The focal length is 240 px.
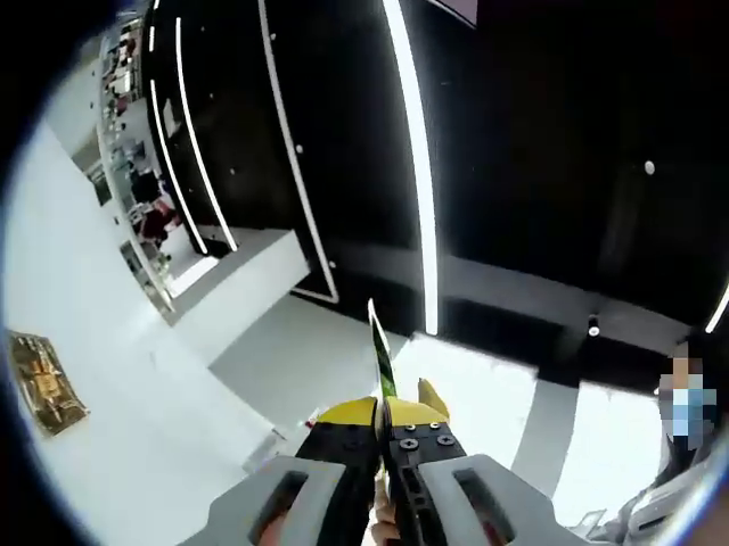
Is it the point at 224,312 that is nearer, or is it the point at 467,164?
the point at 467,164

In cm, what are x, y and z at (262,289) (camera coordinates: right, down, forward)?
(-139.0, 4.8, 274.7)

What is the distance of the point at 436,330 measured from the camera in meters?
2.687

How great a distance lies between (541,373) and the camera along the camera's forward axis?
7.309 ft

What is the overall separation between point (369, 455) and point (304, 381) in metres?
2.885

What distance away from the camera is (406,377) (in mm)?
2562

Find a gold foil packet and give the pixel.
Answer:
[43, 381]

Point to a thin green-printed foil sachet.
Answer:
(379, 358)

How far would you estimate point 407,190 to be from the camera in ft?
6.717

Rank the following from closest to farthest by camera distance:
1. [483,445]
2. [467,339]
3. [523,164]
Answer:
[523,164], [483,445], [467,339]

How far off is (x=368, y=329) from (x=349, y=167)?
2.047 metres

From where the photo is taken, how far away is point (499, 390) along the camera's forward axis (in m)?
2.229

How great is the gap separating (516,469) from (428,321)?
6.261ft

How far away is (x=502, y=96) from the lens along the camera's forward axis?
45.84 inches

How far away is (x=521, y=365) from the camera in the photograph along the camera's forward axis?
241.5 centimetres

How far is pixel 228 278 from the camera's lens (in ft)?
7.625

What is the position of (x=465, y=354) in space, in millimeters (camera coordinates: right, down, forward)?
(1075, 826, 2681)

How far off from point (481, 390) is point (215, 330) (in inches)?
118.25

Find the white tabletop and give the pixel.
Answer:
(80,455)

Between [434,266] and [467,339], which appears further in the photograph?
[467,339]
